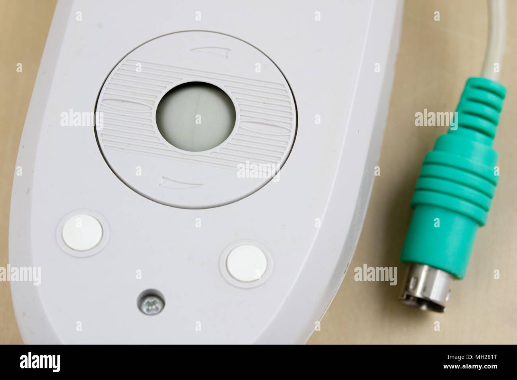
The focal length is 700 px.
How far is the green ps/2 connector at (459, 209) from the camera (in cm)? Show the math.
Edge pixels: (487, 79), (420, 308)
Actual size ≈ 4.5 cm
Apparent size = √((487 - 420)² + (308 - 79)²) = 239 px
Distance from the camera = focal length × actual size / apparent size = 700 × 4.5 / 239 = 13.2 cm
